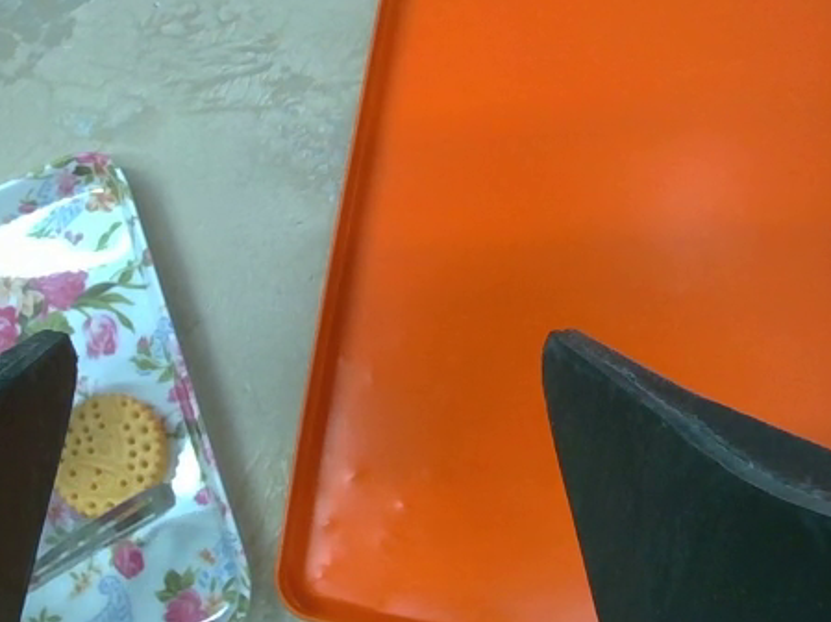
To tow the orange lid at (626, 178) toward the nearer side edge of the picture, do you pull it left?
no
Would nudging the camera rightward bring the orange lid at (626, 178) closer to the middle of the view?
yes
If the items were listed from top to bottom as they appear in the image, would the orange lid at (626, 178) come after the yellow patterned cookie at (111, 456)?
no
